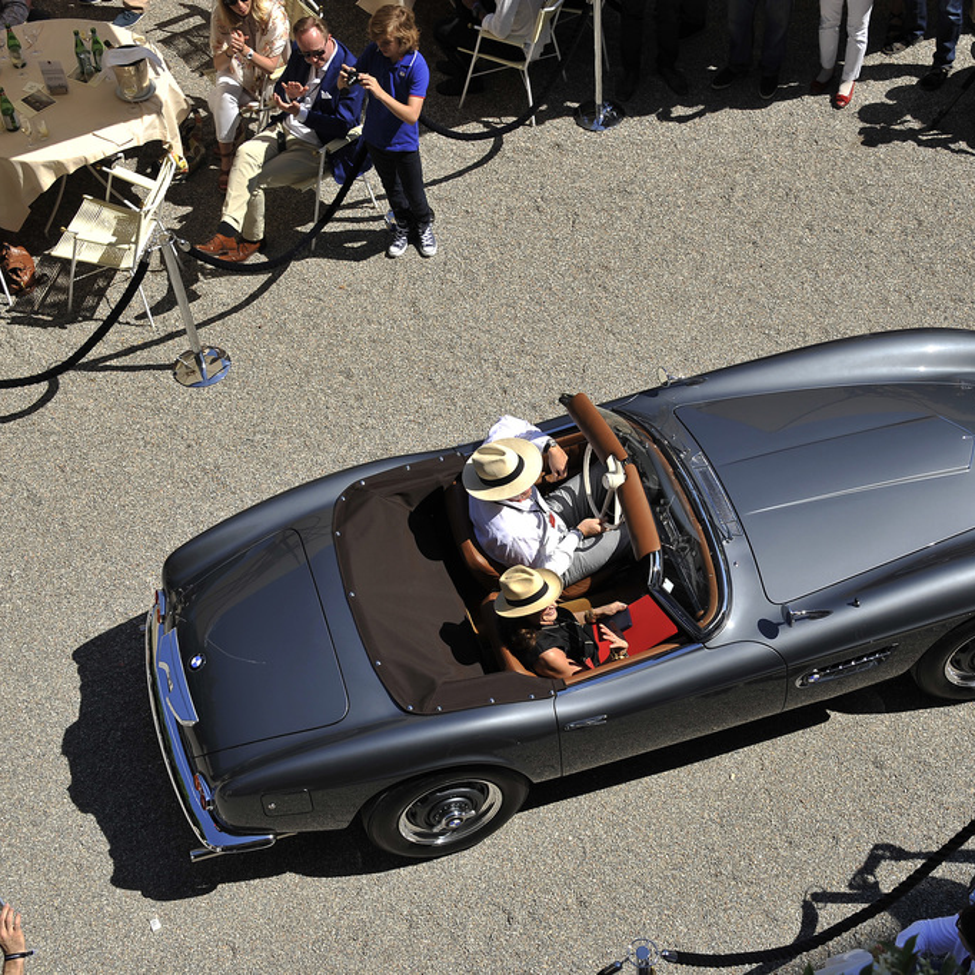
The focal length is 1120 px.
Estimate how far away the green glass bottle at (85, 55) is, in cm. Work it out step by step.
Opposite edges: (79, 32), (85, 82)
Physical span: about 35.0 cm
Span in pixels = sqrt((85 - 79)^2 + (82 - 32)^2) = 50 px
Depth = focal length * physical span / span in pixels = 1120 * 35.0 / 50 = 784.0 cm
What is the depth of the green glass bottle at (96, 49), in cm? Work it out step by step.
Opposite edges: (92, 27), (100, 70)
Physical span: about 31.1 cm
Span in pixels = sqrt((100 - 92)^2 + (70 - 27)^2) = 44 px
Depth = focal length * physical span / span in pixels = 1120 * 31.1 / 44 = 791.6 cm
